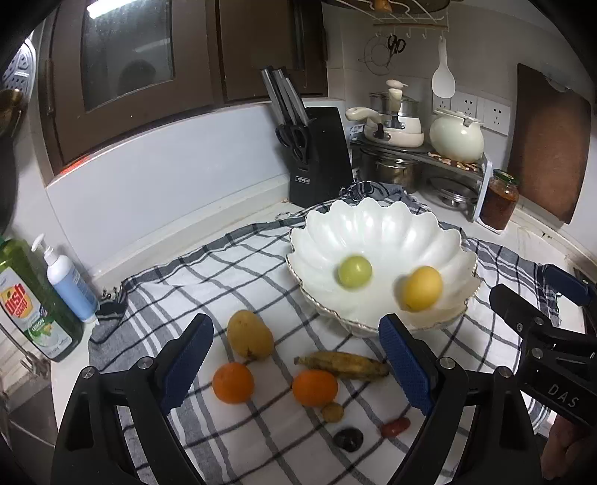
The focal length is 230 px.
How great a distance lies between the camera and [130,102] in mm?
269

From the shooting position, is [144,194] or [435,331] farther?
[144,194]

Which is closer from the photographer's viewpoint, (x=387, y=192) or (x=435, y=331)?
(x=435, y=331)

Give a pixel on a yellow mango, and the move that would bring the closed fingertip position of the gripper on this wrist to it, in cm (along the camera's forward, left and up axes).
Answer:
(249, 335), offset (11.5, 5.3, -5.8)

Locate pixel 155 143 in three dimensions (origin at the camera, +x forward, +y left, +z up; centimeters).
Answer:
(32.2, 25.3, 19.8)

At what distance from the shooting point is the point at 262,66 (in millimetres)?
433

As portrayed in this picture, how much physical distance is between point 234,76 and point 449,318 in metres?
0.61

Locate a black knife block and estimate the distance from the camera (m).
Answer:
[317,157], 0.452 m

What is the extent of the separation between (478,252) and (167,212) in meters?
0.64

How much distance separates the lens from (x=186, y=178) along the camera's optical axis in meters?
0.40

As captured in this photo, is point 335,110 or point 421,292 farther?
point 335,110

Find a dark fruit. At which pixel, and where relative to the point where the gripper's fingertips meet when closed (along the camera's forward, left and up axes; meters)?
(348, 439), offset (0.029, -0.050, -0.141)

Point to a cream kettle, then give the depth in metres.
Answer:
(456, 139), 0.409 metres

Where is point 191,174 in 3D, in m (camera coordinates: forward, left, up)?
(0.403, 0.208, 0.157)

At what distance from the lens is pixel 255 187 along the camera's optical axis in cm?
52.4

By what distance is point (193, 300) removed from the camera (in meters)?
0.33

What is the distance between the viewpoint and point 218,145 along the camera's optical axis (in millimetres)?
413

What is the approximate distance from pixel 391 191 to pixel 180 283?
1.715 ft

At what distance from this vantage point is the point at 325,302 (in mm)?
290

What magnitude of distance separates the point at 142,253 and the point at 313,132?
416mm

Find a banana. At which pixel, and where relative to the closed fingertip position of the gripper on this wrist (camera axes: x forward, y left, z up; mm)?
(343, 365), offset (89, -51, -84)

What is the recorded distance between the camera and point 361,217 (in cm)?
41.0

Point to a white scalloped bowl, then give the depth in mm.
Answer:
(373,228), 406 mm
